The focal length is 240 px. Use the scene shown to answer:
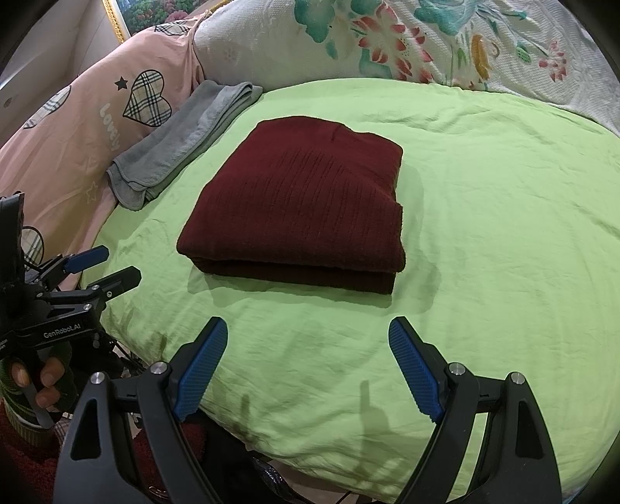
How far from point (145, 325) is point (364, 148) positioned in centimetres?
36.1

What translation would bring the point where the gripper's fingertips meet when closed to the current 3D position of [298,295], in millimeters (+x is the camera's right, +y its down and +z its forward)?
(-9, -1, 91)

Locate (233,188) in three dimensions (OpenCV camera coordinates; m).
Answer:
(-0.073, -0.068, 0.224)

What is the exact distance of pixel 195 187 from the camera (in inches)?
16.45

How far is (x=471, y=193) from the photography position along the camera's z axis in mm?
235

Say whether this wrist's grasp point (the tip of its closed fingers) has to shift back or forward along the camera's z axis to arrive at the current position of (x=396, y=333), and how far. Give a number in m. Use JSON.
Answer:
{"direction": "back", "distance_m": 0.021}

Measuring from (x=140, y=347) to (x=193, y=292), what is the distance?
11.7cm

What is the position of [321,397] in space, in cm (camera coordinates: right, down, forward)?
(1.1, 11.1, 16.5)

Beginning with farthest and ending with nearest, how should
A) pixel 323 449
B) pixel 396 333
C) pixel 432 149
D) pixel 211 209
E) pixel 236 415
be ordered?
1. pixel 432 149
2. pixel 211 209
3. pixel 236 415
4. pixel 323 449
5. pixel 396 333

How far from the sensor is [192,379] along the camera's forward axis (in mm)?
74

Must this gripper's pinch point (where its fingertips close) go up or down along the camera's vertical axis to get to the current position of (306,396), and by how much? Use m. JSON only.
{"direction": "down", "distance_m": 0.075}

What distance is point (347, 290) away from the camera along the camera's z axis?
21.1 cm

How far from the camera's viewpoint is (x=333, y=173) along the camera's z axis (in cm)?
22.0

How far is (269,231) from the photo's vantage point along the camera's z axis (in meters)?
0.200

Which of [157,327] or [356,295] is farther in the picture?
[157,327]

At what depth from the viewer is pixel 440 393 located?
63mm

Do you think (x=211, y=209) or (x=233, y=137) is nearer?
(x=211, y=209)

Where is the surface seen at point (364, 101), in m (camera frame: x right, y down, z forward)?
(0.121, -0.329, 0.420)

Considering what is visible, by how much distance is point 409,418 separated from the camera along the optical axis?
13.1cm

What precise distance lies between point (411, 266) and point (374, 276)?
0.043 metres

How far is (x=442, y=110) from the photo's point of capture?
13.44 inches

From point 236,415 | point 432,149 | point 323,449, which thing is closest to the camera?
point 323,449

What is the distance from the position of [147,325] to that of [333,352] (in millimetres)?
238

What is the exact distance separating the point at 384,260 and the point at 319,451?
0.160 metres

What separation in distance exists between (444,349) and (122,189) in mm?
741

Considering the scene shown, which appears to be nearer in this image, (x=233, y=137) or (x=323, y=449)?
(x=323, y=449)

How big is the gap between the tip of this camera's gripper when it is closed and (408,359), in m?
0.058
